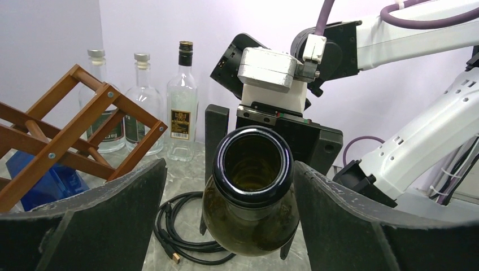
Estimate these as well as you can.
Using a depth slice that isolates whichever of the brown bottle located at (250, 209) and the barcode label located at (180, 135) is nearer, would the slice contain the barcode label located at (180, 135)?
no
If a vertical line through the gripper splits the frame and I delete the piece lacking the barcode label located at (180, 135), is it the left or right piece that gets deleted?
right
